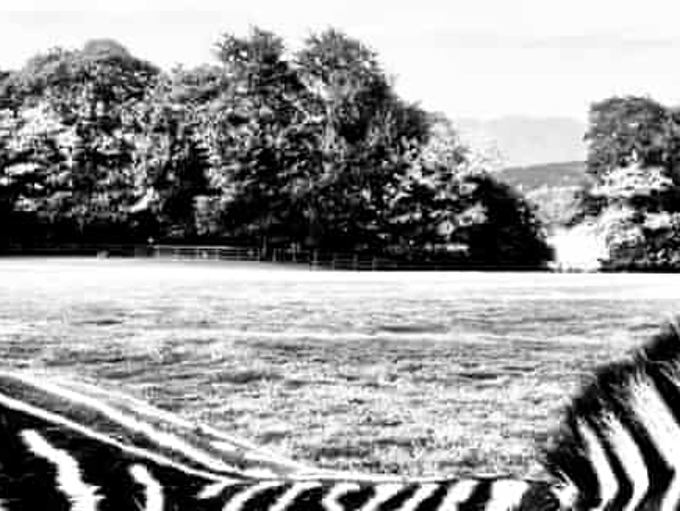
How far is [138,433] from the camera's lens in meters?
3.36

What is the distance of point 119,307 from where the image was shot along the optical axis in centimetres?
3389

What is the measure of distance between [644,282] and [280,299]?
20.3 metres

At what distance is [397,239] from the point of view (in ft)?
259

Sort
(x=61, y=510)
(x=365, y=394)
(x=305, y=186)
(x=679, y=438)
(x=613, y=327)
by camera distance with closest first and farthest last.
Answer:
(x=679, y=438) < (x=61, y=510) < (x=365, y=394) < (x=613, y=327) < (x=305, y=186)

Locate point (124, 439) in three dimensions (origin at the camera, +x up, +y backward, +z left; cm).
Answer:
(-45, -327, 52)

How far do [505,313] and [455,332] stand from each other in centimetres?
592

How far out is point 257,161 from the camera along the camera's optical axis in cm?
8084

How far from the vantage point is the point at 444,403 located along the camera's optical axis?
1629 cm

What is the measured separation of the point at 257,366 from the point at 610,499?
17743mm

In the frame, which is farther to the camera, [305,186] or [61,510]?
[305,186]

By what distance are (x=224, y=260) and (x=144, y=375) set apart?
55621 millimetres

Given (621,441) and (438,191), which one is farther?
(438,191)

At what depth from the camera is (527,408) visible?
1581 cm

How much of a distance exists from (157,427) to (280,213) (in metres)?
76.7

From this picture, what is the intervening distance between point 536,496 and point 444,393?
14.9 metres

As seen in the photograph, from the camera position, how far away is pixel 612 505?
2.32m

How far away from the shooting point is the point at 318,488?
9.36 feet

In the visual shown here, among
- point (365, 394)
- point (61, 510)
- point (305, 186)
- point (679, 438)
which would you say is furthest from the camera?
point (305, 186)

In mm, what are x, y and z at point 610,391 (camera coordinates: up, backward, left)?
(-259, -2470, -515)

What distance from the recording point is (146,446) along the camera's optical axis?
10.7ft

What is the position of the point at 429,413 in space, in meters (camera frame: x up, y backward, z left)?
(-1.88, -15.56, -1.05)

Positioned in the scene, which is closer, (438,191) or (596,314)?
(596,314)
